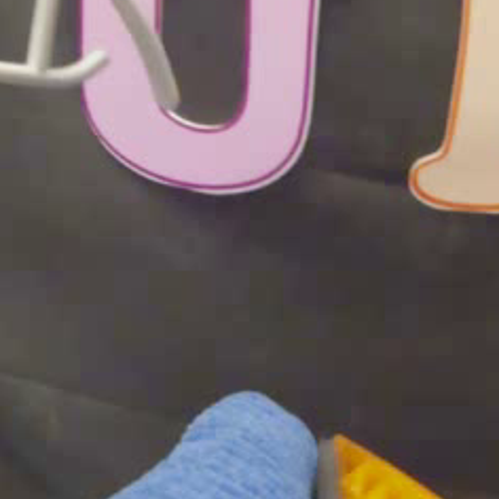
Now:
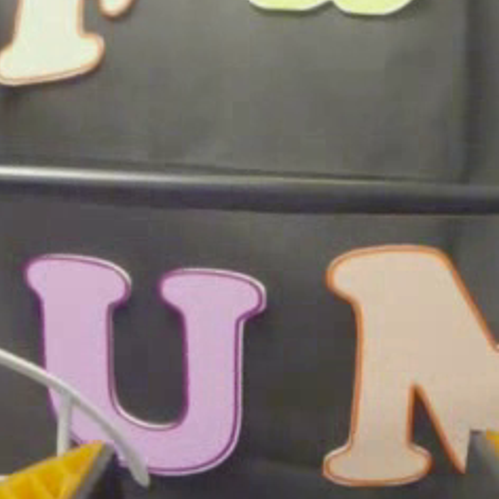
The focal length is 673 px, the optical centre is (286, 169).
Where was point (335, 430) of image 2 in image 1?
[426, 132]
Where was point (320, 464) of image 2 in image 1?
[406, 176]
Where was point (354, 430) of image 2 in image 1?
[452, 130]
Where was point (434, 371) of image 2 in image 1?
out of view
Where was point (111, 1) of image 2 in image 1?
out of view
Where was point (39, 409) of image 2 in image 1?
[66, 112]
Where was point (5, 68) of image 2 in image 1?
out of view
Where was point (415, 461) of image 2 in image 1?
out of view
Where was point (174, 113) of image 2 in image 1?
out of view
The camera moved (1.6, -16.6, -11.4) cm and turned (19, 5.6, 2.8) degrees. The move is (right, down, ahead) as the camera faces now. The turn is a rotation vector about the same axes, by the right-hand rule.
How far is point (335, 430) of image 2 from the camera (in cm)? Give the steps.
Match in image 1: (426, 132)
Lens distortion: too large to triangulate
Estimated depth ≈ 66.5 cm
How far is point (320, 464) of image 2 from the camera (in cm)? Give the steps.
Match in image 1: (406, 176)
Lens distortion: too large to triangulate
Estimated depth ≈ 66.2 cm
